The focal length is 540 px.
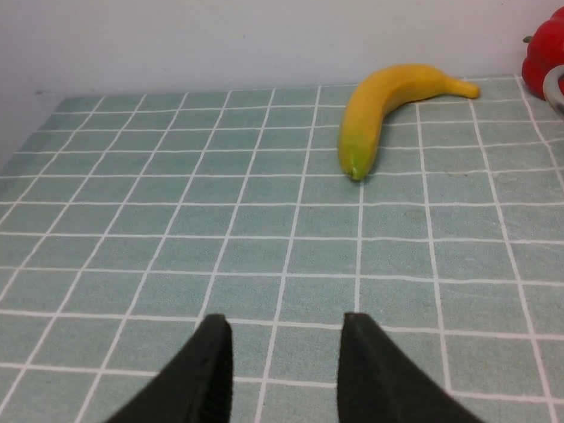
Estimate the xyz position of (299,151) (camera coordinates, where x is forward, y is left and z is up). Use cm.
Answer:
(45.9, -1.4, 5.1)

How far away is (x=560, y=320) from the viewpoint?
0.30 m

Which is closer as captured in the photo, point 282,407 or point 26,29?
point 282,407

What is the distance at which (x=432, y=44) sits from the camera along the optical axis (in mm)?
515

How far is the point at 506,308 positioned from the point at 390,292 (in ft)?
0.21

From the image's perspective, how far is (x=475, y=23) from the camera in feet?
1.64

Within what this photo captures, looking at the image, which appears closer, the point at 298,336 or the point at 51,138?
the point at 298,336

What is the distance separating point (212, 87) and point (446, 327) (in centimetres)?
36.7

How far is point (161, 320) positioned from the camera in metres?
0.32

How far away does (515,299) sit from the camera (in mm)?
312

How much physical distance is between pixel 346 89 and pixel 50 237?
0.31 metres

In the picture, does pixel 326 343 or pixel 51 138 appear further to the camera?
pixel 51 138

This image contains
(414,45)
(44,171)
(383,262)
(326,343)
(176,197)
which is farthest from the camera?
(414,45)

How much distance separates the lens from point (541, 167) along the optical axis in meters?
0.41

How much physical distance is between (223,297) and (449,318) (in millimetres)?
133

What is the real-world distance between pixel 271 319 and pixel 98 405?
0.340ft

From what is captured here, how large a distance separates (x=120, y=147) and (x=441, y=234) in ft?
0.96

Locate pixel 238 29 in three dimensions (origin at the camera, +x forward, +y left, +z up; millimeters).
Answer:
(523, 42, 175)

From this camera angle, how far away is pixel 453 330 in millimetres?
298

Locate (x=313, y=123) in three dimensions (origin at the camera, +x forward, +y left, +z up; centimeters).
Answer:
(49.5, -2.9, 8.0)

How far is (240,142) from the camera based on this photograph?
48.1 cm

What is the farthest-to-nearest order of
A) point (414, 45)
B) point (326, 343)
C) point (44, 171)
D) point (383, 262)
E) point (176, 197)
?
point (414, 45) → point (44, 171) → point (176, 197) → point (383, 262) → point (326, 343)

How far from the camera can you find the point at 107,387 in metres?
0.29
